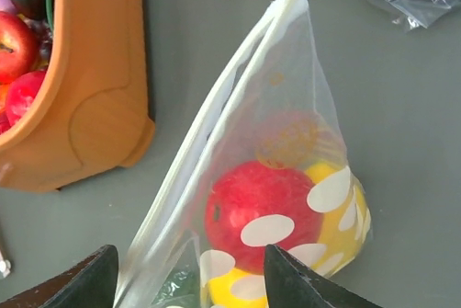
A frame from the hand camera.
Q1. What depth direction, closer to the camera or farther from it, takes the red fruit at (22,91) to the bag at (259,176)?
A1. closer

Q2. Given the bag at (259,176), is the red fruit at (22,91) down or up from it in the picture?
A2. up

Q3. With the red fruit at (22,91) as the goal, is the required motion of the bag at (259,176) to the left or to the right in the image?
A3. left

